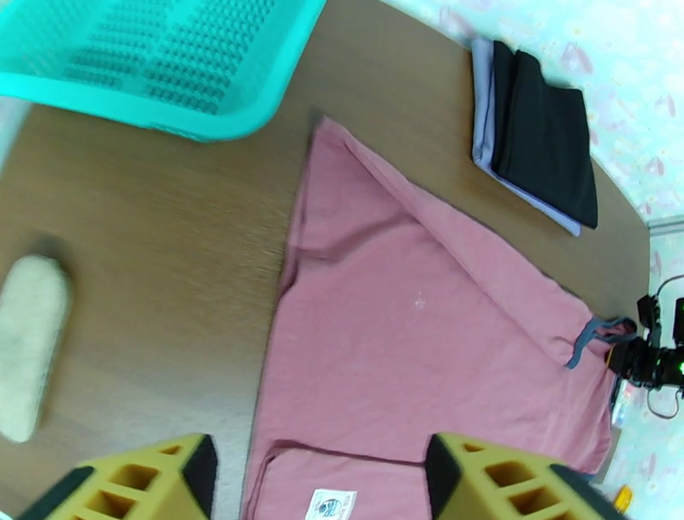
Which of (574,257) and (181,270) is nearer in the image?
(181,270)

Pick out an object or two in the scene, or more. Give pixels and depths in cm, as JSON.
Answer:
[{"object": "folded lavender cloth", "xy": [483, 120], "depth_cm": 35.5}]

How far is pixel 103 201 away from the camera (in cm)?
24.3

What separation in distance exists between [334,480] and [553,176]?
0.406 meters

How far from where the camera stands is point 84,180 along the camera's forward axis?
0.779 ft

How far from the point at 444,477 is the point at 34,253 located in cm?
31.4

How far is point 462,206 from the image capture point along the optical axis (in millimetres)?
351

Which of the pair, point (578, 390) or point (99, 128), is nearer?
point (99, 128)

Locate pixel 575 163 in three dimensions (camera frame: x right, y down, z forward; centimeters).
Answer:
(32.6, -13.9, 36.5)

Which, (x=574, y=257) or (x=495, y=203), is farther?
(x=574, y=257)

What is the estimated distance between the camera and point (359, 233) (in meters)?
0.311

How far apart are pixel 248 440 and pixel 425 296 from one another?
205 mm

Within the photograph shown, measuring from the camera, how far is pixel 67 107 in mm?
146

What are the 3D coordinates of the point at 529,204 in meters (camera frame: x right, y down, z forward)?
(0.254, -0.082, 0.390)

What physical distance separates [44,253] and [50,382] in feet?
0.352

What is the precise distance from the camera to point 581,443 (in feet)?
1.399

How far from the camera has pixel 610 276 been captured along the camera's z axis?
1.519ft

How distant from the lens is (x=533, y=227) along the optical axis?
390 mm
